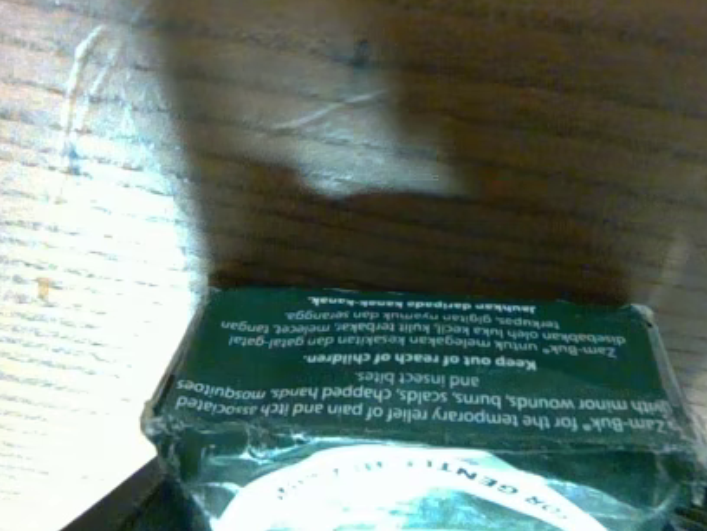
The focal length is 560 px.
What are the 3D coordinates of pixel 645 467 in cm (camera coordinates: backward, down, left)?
(-5.9, 2.2, -3.2)

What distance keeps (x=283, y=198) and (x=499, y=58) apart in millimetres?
32

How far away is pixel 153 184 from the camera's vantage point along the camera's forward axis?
0.075 metres

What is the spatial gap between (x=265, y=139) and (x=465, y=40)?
2.6cm

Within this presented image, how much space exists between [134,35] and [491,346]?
5.4cm

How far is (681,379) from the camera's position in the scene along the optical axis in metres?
0.086

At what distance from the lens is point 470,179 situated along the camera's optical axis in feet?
0.226

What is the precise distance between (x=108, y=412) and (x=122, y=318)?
2.4 centimetres

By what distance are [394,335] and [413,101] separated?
28mm

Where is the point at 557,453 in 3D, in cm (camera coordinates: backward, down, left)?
(-5.9, 2.0, -2.2)

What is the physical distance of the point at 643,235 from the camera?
7.1 centimetres

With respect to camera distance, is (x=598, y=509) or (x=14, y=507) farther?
(x=14, y=507)

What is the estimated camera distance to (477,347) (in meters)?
0.069

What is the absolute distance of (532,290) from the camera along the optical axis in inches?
3.07

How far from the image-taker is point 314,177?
0.234 ft

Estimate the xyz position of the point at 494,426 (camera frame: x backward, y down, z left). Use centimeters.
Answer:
(-6.0, 1.7, -1.5)

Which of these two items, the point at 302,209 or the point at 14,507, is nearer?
the point at 302,209

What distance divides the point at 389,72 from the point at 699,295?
54 millimetres

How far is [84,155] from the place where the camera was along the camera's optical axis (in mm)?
73

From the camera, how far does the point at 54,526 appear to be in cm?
13.2
